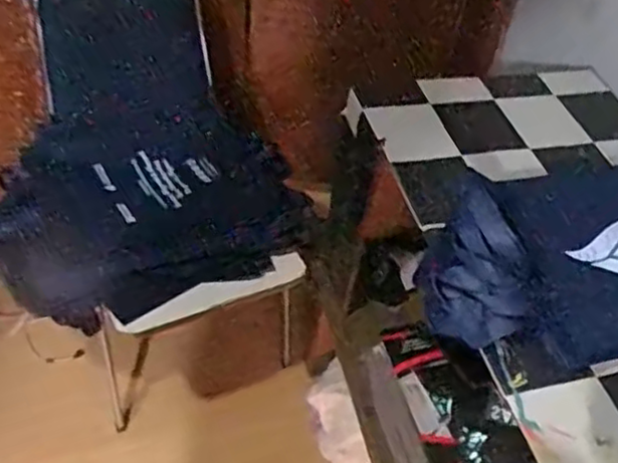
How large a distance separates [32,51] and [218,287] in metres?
0.63

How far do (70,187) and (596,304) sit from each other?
1.05 m

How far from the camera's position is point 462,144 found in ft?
4.36

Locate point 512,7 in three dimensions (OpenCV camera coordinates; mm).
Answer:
(476, -522, 1590)

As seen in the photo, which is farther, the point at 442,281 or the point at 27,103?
the point at 27,103

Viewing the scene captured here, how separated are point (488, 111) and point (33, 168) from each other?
0.91 metres

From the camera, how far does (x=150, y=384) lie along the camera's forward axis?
160.9 centimetres

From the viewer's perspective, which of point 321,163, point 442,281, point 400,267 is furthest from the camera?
point 400,267

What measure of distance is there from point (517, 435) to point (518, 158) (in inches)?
17.68

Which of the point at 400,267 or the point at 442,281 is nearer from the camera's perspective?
the point at 442,281

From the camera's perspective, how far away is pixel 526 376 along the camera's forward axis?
857 mm

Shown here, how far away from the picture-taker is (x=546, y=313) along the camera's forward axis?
0.86 metres

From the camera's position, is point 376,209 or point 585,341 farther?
point 376,209

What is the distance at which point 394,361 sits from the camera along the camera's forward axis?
1281 mm

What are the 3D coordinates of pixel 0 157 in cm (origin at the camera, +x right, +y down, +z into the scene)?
(-71.3, -17.3, 165.6)

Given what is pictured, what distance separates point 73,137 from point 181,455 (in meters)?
0.73

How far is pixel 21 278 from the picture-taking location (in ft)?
5.27

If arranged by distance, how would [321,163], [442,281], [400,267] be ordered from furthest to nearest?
1. [400,267]
2. [321,163]
3. [442,281]

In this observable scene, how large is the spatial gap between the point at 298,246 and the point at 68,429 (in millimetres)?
641

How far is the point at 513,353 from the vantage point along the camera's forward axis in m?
0.85

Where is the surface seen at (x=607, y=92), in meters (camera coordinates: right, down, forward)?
(0.585, -0.271, 1.329)

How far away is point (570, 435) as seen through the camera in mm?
781

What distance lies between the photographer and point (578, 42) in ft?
4.79
